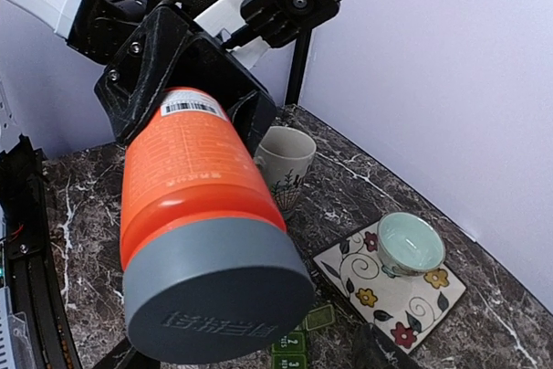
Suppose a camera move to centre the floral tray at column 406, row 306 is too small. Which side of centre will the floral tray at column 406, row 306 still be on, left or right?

right

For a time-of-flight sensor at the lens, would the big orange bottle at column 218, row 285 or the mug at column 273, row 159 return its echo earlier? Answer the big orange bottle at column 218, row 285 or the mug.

the big orange bottle

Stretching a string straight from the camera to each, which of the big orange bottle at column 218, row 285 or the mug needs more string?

the mug

